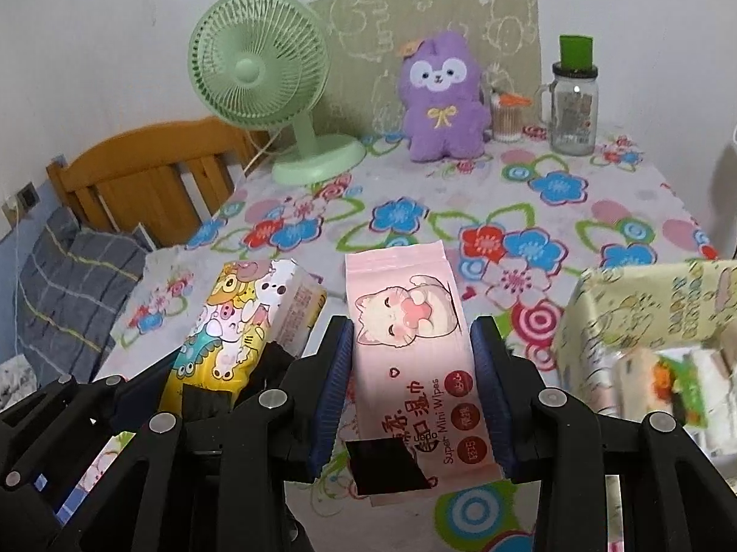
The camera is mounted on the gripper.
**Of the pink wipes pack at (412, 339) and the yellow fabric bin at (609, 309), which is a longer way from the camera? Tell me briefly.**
The yellow fabric bin is further.

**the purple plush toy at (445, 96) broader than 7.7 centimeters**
yes

